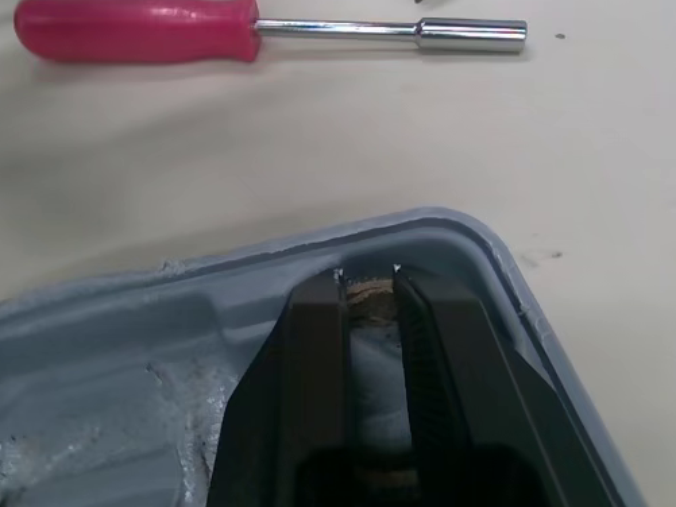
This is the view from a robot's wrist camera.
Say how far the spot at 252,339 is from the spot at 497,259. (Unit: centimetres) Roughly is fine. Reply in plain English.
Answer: I get 5 cm.
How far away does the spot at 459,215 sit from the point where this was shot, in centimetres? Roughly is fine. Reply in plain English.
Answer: Roughly 10 cm.
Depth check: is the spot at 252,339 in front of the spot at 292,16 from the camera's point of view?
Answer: yes
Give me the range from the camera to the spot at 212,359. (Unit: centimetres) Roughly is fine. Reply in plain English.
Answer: 10 cm or so.
